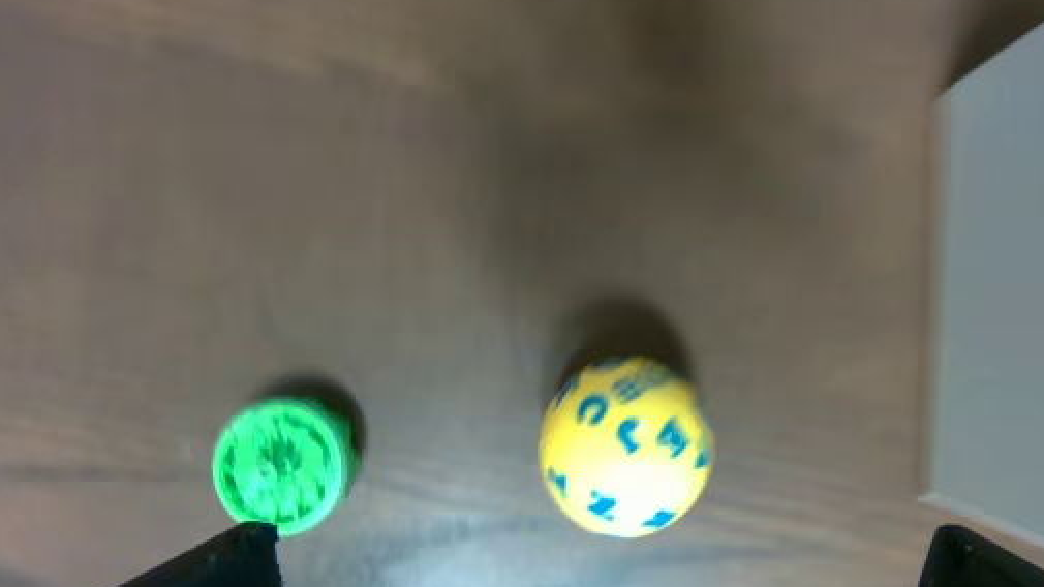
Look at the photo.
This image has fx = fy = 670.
From the image, the width of the green ribbed round toy is estimated at 0.053 m.
The 3D distance between the green ribbed round toy at 286,461 and the yellow ball at 625,435 comes to 0.134 m.
